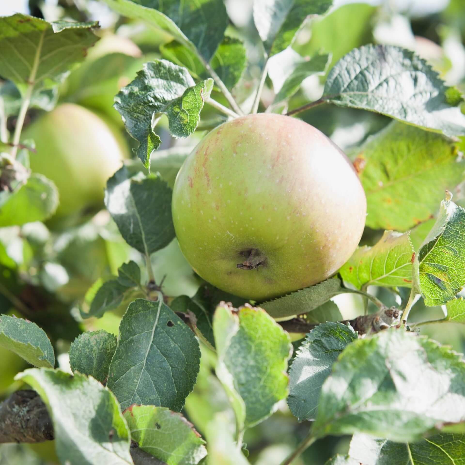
The real width of the green apple near 267,207 is roughly three inches.
The distance separating the blurred apple near 76,155 and the green apple near 267,207 is roughly eight inches.
The Euclidean distance from the branch near 355,322 to the leaf near 251,361 measures three inches.
Of the blurred apple near 76,155 and the leaf near 251,361, the camera is closer to the leaf.
Measured from the camera, the branch near 355,322 is thirteen inches away.
